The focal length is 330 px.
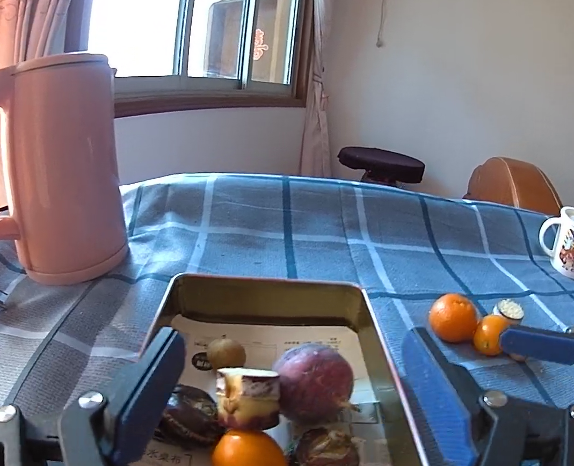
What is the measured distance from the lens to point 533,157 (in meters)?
1.950

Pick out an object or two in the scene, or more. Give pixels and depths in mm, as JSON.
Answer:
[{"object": "large purple passion fruit", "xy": [313, 383], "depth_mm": 165}, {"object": "mug", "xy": [573, 243], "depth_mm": 382}, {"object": "little brown fruit", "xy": [226, 351], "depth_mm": 210}, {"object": "small orange fruit", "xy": [251, 463], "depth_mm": 128}, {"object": "tin tray", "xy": [401, 393], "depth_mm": 156}, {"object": "cut chunk", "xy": [248, 399], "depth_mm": 146}]

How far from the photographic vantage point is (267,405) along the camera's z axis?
149 mm

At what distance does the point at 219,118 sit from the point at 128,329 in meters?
1.496

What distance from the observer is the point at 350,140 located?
2.578 m

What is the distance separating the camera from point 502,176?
134.6cm

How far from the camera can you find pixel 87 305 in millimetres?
251

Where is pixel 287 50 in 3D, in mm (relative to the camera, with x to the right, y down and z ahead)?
(-4, -1316, 2112)

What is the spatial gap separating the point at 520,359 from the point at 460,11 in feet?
8.726

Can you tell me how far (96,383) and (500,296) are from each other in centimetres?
42.5

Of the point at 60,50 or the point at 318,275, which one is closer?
the point at 318,275

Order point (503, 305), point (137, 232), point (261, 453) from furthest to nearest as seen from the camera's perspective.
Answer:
point (137, 232) → point (503, 305) → point (261, 453)

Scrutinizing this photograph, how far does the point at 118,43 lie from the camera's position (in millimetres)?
1002

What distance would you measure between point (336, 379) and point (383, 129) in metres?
2.559

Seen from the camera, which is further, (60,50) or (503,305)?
(60,50)

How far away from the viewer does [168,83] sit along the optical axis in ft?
4.133

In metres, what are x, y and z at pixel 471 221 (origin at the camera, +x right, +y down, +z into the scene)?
(0.293, -0.021, 0.465)

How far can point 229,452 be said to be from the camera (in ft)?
0.433
